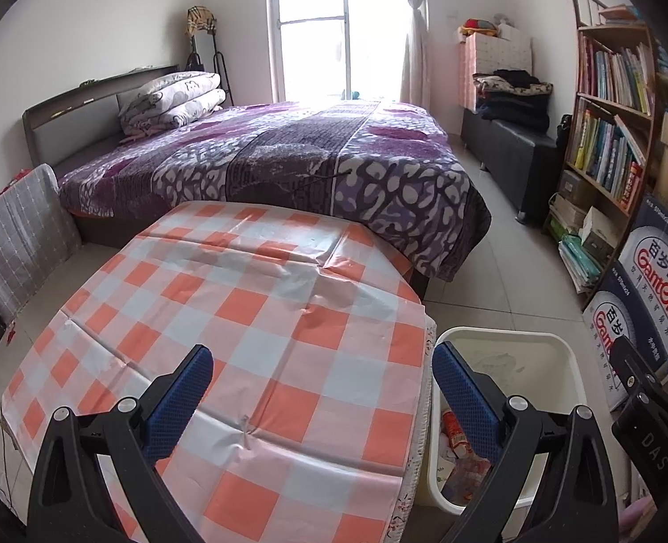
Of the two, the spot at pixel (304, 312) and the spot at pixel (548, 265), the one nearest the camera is the spot at pixel (304, 312).
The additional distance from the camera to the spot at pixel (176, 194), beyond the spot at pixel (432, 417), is 402 millimeters.
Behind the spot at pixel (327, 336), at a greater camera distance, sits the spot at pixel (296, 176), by 236 millimeters.
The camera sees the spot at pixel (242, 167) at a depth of 567 millimeters.
